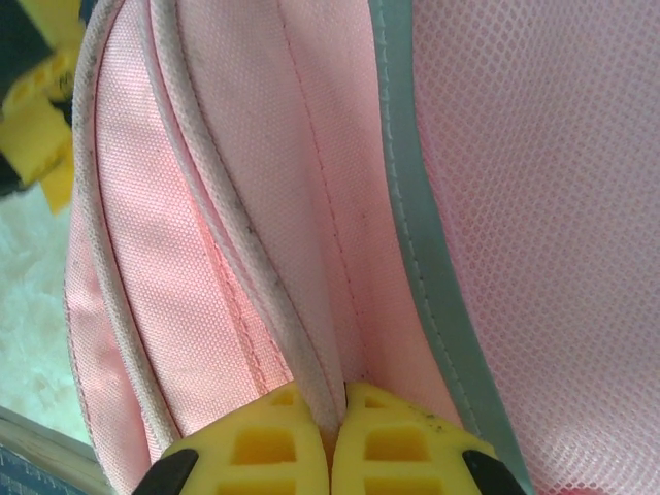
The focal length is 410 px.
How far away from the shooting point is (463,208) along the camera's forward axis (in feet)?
0.319

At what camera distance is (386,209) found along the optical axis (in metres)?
0.100

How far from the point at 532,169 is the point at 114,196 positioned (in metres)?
0.102

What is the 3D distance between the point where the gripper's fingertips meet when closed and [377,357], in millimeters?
18

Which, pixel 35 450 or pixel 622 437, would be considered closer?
pixel 622 437

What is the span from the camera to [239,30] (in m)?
0.080

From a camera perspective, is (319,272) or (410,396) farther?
(410,396)

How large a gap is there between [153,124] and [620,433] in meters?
0.132

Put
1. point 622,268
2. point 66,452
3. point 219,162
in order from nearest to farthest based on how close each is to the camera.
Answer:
point 219,162 < point 622,268 < point 66,452

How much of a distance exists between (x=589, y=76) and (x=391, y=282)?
0.217 ft

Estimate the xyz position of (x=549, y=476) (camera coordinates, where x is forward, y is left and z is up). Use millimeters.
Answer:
(101, -55, -57)

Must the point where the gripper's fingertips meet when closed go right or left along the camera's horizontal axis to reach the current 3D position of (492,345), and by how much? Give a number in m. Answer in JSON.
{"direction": "right", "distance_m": 0.039}

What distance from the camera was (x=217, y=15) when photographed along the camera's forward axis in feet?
0.257

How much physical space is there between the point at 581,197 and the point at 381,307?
55mm

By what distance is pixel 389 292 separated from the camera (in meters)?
0.102

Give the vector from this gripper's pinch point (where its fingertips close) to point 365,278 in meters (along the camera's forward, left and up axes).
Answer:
(0.009, -0.008, 0.029)

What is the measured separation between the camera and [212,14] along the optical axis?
0.078 meters

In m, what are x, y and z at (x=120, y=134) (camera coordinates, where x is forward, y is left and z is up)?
(0.098, 0.051, 0.028)

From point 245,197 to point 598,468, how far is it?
10.5cm

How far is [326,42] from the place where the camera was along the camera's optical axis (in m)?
0.093

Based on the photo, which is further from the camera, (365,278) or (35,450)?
(35,450)

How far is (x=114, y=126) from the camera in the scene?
0.098m

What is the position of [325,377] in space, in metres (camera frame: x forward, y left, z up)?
(0.077, 0.001, -0.024)

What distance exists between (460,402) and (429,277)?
3.3 centimetres

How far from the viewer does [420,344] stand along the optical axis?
0.103 m

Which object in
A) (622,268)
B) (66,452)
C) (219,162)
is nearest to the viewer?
(219,162)

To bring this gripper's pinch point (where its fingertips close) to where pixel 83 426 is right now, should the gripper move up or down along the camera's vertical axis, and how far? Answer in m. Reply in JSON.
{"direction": "down", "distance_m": 0.102}
